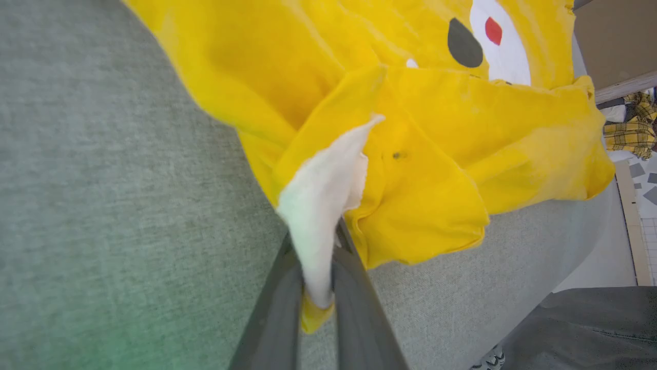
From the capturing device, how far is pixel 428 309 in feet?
0.44

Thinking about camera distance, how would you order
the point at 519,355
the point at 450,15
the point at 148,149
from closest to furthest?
the point at 148,149 → the point at 450,15 → the point at 519,355

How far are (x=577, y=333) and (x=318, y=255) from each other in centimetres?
59.6

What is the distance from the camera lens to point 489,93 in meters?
0.14

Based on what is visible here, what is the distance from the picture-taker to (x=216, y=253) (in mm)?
80

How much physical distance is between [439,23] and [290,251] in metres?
0.14

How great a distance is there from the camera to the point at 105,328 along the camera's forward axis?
6.6cm

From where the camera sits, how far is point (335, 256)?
7.2cm

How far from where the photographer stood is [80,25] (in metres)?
0.07

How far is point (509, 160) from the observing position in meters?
0.13

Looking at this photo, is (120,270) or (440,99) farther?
(440,99)

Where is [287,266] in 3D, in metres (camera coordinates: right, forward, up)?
(-0.010, 0.068, -0.024)

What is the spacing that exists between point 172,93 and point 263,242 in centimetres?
5.6

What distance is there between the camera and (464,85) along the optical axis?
0.13 m

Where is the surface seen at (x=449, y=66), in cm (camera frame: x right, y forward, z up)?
(6.8, 13.8, 6.1)

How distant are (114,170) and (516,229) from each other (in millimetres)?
231

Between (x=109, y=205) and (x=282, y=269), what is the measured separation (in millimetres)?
51

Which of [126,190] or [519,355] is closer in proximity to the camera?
[126,190]

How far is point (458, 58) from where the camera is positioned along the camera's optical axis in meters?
0.14

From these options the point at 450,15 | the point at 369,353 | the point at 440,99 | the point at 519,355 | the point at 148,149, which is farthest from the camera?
the point at 519,355

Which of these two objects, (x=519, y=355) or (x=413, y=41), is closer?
(x=413, y=41)

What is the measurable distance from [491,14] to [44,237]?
25.5 cm

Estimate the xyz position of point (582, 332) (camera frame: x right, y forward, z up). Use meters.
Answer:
(0.436, 0.399, -0.266)
